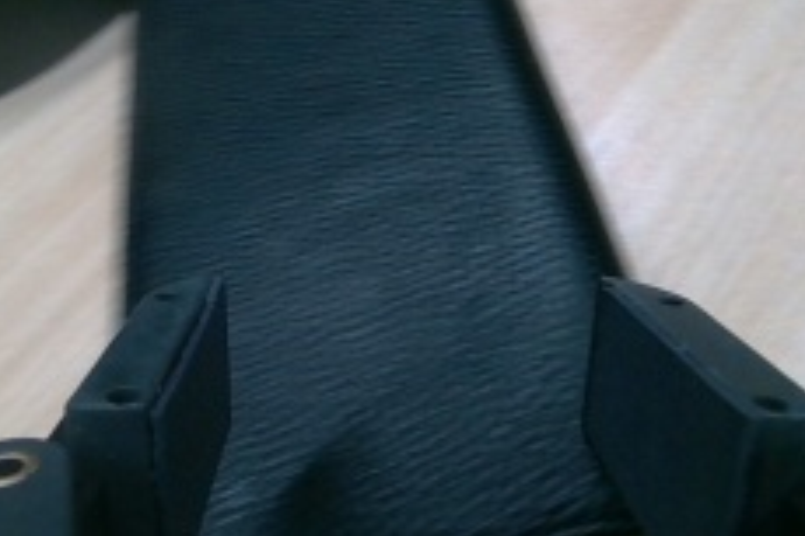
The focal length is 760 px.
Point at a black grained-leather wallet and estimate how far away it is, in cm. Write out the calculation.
Pixel: (358, 176)
Endpoints: (127, 270), (596, 218)
Apparent span = √((596 − 127)² + (270 − 218)²) = 472 px
True span ≈ 9.2 cm
Distance from the camera = focal length × true span ÷ apparent span = 760 × 9.2 ÷ 472 = 14.8 cm
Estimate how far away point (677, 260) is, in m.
0.144
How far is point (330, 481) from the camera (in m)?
0.123
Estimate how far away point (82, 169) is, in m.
0.193
